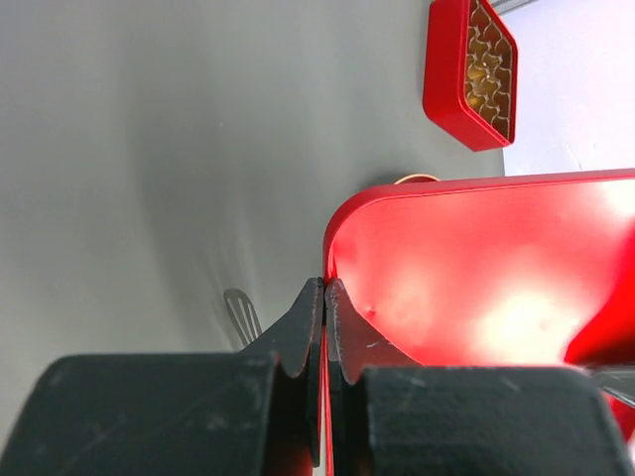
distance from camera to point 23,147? 8.9 inches
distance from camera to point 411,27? 20.6 inches
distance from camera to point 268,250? 13.7 inches
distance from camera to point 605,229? 6.7 inches
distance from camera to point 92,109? 9.9 inches
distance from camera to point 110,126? 10.2 inches
